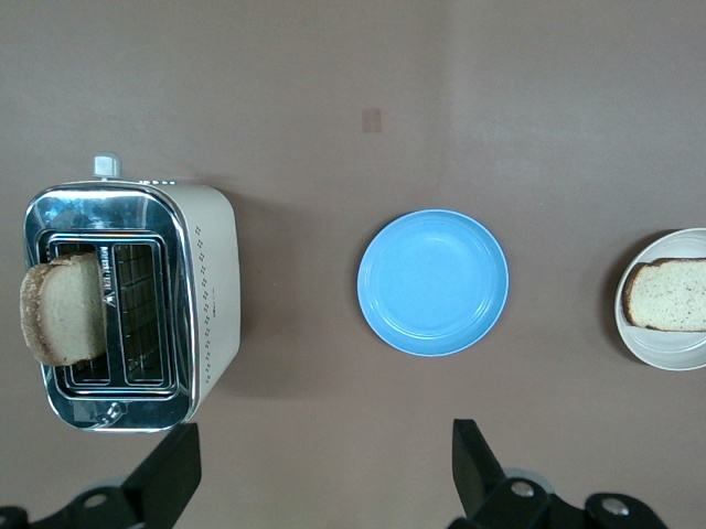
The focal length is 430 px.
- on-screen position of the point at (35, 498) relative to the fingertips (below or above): below
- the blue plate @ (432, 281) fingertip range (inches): 16.9
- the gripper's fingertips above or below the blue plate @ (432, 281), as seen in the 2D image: below
